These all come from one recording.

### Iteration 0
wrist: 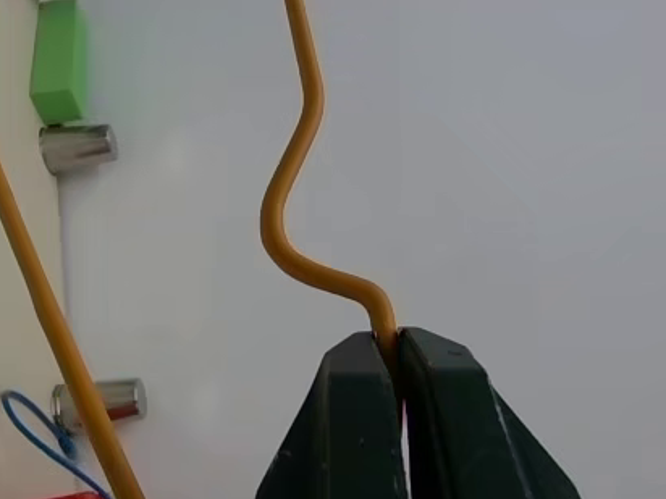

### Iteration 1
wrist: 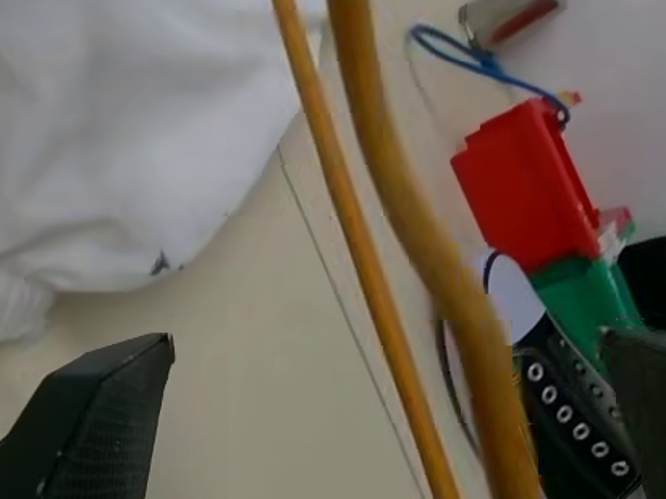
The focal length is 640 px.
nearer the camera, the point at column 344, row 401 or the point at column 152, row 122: the point at column 152, row 122
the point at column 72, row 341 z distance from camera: 19.7 cm
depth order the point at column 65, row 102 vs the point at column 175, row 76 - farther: the point at column 175, row 76
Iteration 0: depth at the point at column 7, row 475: 46.8 cm
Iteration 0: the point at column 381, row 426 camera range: 6.8 cm
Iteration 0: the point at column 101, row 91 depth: 78.8 cm
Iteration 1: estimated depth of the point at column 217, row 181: 24.6 cm
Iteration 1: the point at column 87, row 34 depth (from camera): 22.5 cm
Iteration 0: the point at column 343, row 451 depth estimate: 6.5 cm
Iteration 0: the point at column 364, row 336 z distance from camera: 9.8 cm
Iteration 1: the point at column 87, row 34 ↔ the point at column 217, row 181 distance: 6.7 cm
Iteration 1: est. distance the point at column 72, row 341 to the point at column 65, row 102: 7.7 cm
